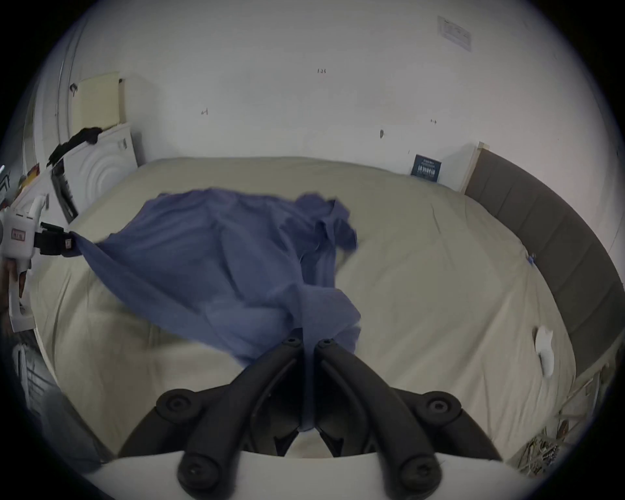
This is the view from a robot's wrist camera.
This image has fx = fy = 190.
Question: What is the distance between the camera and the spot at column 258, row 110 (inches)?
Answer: 29.2

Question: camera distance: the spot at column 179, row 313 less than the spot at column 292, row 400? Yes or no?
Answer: no

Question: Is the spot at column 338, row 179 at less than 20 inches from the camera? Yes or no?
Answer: no

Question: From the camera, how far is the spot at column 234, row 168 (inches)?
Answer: 25.5

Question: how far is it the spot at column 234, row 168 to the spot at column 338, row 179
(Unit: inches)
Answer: 16.1

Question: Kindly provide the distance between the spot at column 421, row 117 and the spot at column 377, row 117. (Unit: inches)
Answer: 9.6

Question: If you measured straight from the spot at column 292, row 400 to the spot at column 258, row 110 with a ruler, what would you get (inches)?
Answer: 42.0

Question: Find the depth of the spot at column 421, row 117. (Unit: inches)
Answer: 26.7

